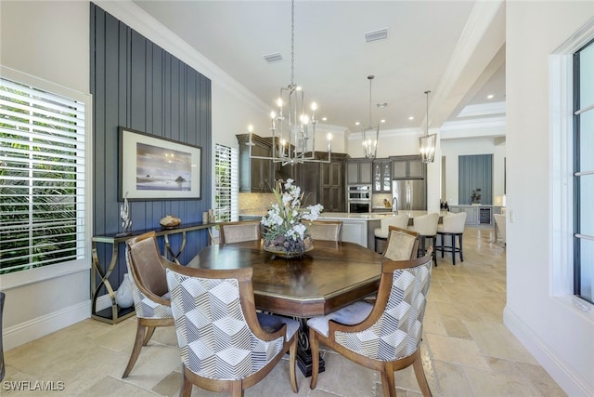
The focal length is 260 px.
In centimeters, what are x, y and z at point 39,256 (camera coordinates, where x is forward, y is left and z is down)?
(225, 226, 51)

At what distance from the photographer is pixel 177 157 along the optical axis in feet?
12.0

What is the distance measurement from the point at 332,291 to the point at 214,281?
62cm

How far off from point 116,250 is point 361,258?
2345mm

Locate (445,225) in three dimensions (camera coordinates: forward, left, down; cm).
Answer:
(477, -276, 50)

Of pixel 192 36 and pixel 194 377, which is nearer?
pixel 194 377

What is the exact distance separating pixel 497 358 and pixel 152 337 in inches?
112

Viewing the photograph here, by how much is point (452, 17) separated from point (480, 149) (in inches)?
346

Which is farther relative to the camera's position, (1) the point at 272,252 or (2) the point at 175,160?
(2) the point at 175,160

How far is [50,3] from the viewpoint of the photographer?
7.50 feet

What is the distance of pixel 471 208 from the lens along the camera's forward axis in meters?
9.98

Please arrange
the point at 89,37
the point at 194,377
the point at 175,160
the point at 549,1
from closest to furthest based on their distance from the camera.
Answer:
the point at 194,377, the point at 549,1, the point at 89,37, the point at 175,160

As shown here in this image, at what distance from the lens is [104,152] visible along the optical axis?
2725 millimetres

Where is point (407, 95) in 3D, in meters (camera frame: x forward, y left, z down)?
(5.22, -2.26, -2.10)

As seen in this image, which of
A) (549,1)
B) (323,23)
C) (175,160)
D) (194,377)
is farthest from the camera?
(175,160)

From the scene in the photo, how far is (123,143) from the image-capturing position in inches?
114

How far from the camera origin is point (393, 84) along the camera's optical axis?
4.71 metres

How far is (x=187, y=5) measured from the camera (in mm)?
2824

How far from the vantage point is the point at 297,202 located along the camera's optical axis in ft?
7.07

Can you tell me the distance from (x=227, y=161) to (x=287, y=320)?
11.9ft

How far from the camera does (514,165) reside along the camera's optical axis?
7.72 feet

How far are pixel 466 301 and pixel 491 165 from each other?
29.4 ft

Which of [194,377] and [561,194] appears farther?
[561,194]
